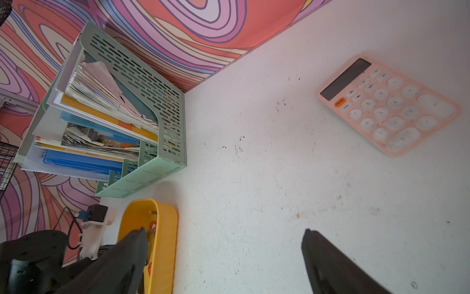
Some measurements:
Q1. How much lateral travel brings the tool tip in line with the pink calculator? [inches]
A1. 9.1 to the right

Q2. What depth does the camera see the pink calculator at? [inches]
A2. 8.8

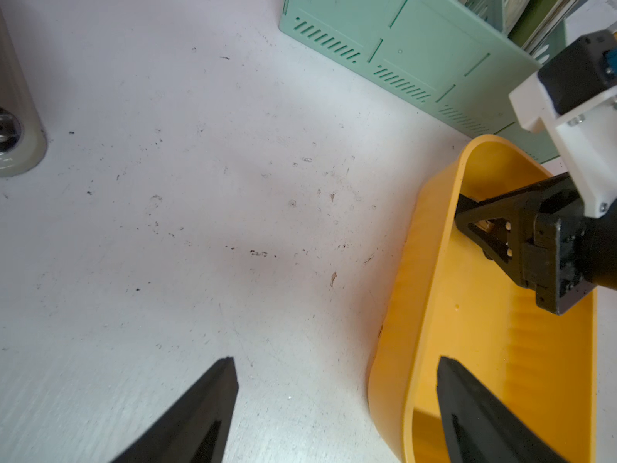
Q3. How much lateral travel brings the tool tip in line with the yellow storage box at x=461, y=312? [inches]
A3. 4.6 to the right

Q4. What depth does the camera see the yellow storage box at? [inches]
A4. 9.5

